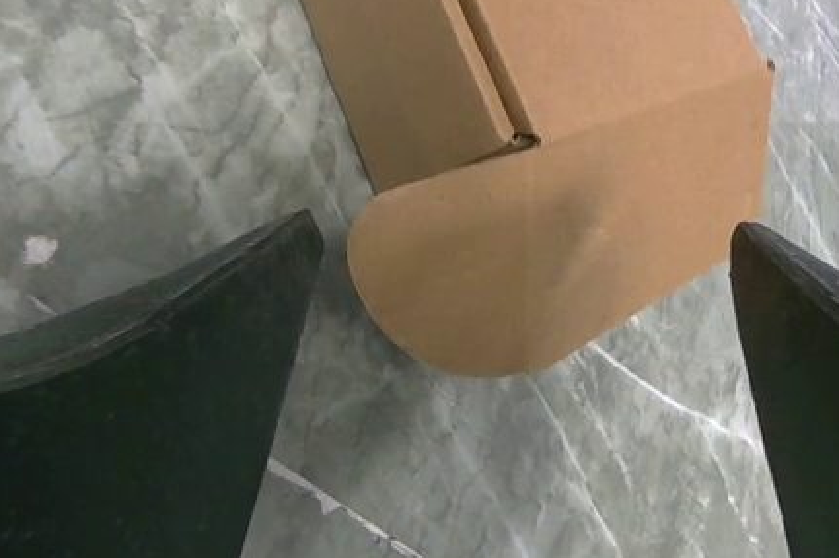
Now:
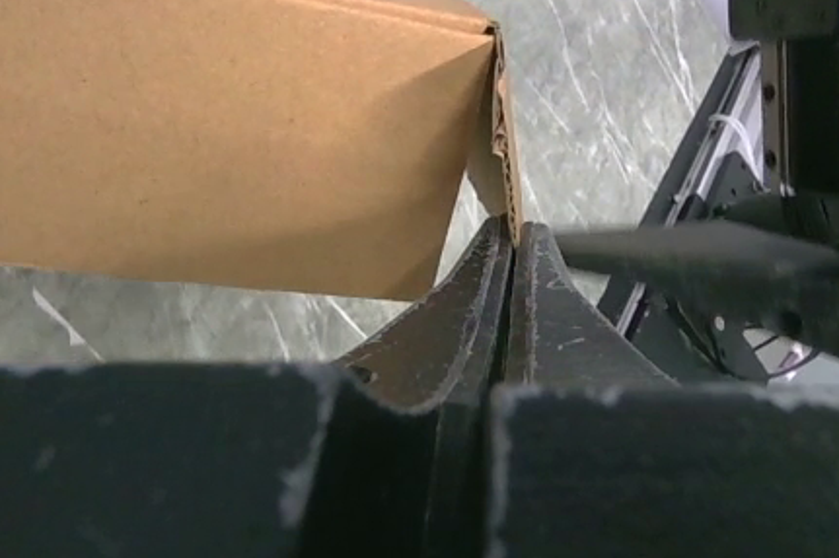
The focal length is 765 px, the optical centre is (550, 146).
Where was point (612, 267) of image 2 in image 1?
moved
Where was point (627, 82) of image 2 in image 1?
out of view
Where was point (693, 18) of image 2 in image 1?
out of view
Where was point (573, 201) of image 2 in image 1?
[803, 128]
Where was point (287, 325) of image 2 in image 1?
[554, 395]
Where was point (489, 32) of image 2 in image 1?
moved
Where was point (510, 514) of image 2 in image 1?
on the gripper
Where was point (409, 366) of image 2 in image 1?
on the gripper
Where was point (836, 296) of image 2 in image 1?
moved
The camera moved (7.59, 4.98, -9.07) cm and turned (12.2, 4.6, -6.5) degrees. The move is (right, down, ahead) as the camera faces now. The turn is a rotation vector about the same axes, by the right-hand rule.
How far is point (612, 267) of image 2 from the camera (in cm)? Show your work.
Match in image 1: it moved, so can't triangulate
Depth by eye ≈ 19.0 cm
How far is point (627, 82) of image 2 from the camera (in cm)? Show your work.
Match in image 1: out of view, so can't triangulate
Depth by eye ≈ 57.0 cm
